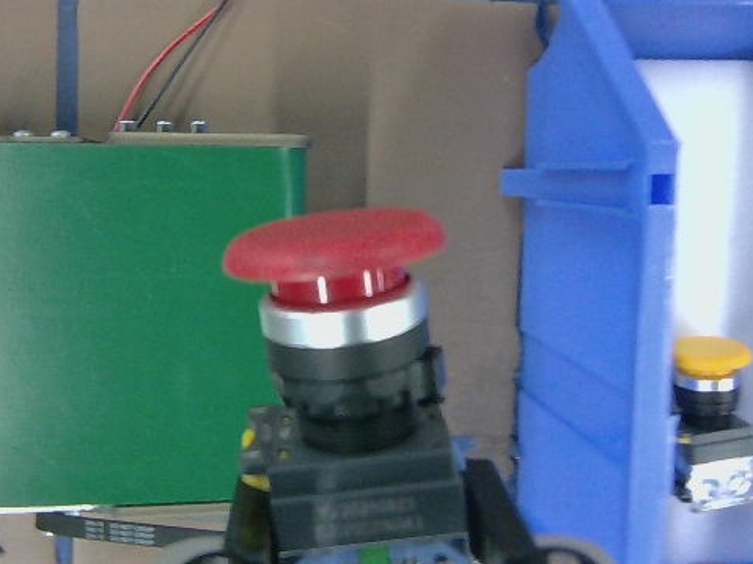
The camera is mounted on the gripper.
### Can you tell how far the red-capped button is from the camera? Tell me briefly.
The depth of the red-capped button is 0.131 meters.

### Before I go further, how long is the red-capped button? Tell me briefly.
In real life, the red-capped button is about 0.043 meters long.

